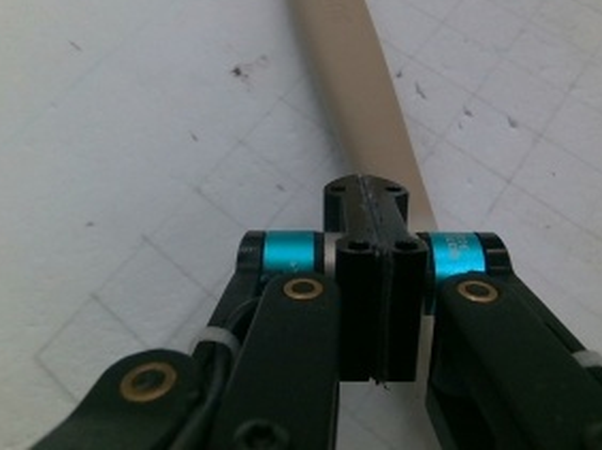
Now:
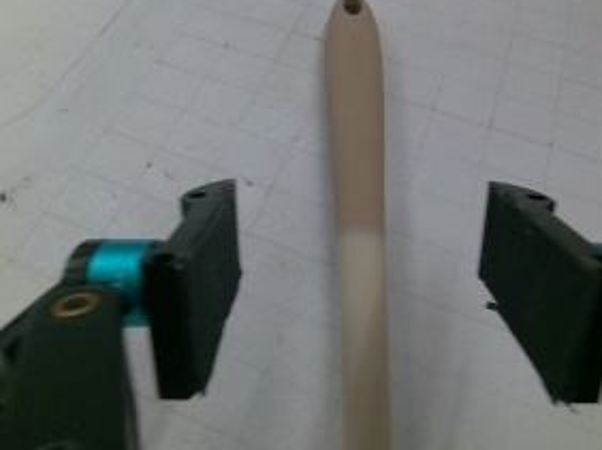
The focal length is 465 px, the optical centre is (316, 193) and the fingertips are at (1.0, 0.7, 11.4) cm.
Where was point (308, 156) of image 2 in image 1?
[586, 109]
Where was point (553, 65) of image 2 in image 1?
out of view
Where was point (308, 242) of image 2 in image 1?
[580, 209]
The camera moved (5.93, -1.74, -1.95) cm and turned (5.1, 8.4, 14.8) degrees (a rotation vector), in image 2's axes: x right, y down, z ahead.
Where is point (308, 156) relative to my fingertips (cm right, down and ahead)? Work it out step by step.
Match in image 1: (586, 109)
Lens distortion: small
Corrected for the turn = (586, 109) rotated by (-5.1, -8.4, -14.8) degrees = (476, 103)
Disparity in x = 476 − 308 = 168 px
Pixels from centre = 476 − 316 = 160 px
Depth = (focal length × move right − pixels from centre × move ahead) ÷ disparity = (465 × 5.93 − 160 × (-1.95)) ÷ 168 = (2757.45 − (-312)) ÷ 168 = 3069.45 ÷ 168 = 18.3 cm
Right of the camera = (x − centre x) × depth ÷ focal length = (308 − 316) × 18.3 ÷ 465 = -0.3 cm
Down from the camera = (y − centre y) × depth ÷ focal length = (156 − 193) × 18.3 ÷ 465 = -1.5 cm
From the fingertips = (right, down, depth) − fingertips = (-0.3, -1.5, 18.3) − (1.0, 0.7, 11.4) = (-1.3, -2.2, 6.9) cm
Is that point where the fingertips would close? no
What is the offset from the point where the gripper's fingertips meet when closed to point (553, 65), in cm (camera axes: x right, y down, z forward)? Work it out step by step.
Match in image 1: out of view, so can't triangulate
Depth ≈ 20.6 cm
Right of the camera ≈ 10.6 cm
Down from the camera ≈ -5.8 cm
From the fingertips = (right, down, depth) − fingertips = (10.6, -5.8, 20.6) − (1.0, 0.7, 11.4) = (9.6, -6.5, 9.2) cm
Is that point where the fingertips would close? no
